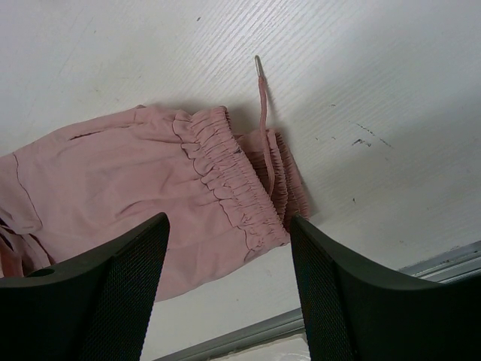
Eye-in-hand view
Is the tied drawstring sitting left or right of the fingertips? Right, no doubt.
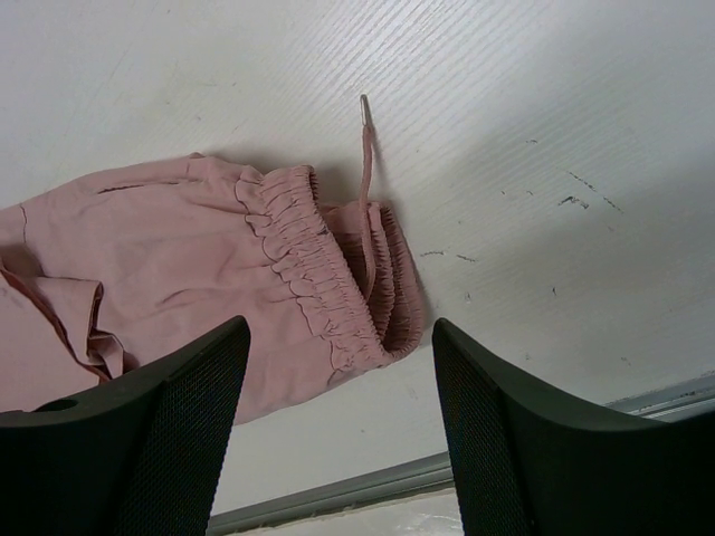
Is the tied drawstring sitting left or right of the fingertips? Right, no doubt.
